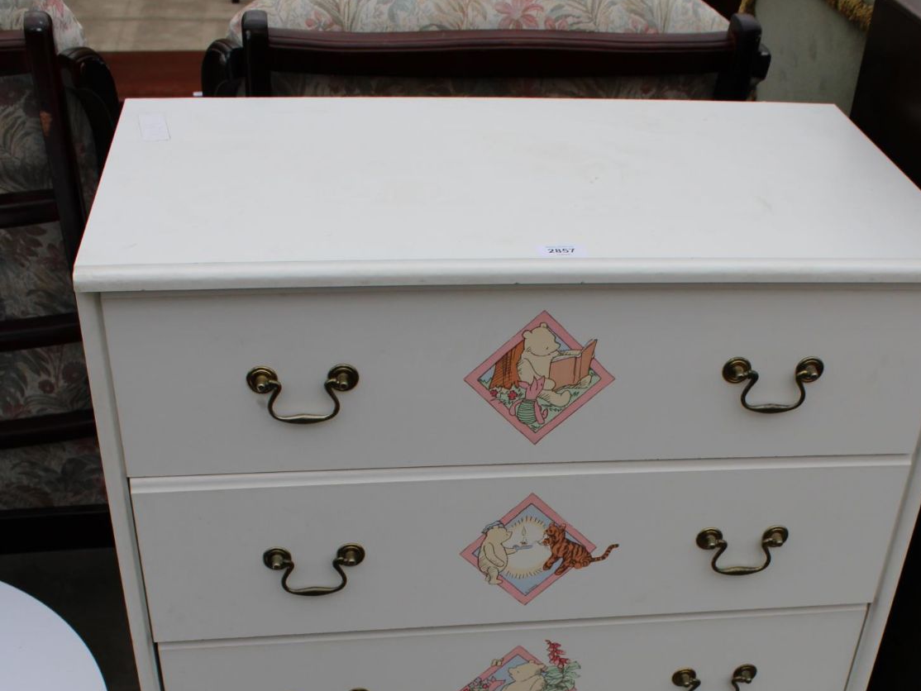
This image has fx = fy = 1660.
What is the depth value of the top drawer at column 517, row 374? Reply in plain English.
In camera coordinates, the top drawer at column 517, row 374 has a depth of 1.5 metres.
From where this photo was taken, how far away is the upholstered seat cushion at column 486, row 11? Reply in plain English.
From where the picture was taken, the upholstered seat cushion at column 486, row 11 is about 2.2 metres away.
